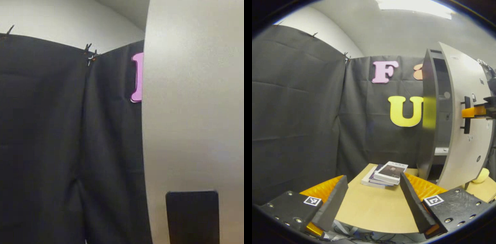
<question>Which is further into the scene, the point at [103, 61] or the point at [95, 163]?</question>
<answer>the point at [103, 61]</answer>
<question>between the point at [73, 240] and the point at [33, 239] which is further from camera</question>
<answer>the point at [73, 240]</answer>
<question>the depth at the point at [124, 124]?</question>
<answer>1.22 metres</answer>
<question>I need the actual distance from the point at [33, 239] to the point at [75, 61], not the on-screen one.</question>
<answer>1.39 metres</answer>
